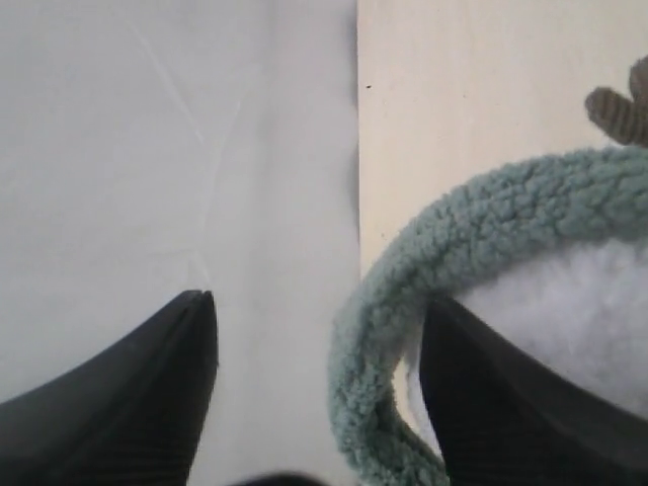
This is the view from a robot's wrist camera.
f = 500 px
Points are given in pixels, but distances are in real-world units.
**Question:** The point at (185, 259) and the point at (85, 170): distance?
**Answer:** Roughly 4.6 in.

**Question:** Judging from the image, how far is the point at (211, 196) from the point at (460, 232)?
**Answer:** About 15.1 in apart.

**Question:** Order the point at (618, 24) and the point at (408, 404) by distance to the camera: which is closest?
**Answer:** The point at (408, 404), by the look of it.

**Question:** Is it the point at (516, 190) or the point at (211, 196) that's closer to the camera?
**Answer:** The point at (516, 190) is nearer.

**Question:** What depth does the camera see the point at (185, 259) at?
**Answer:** Approximately 18.4 in.

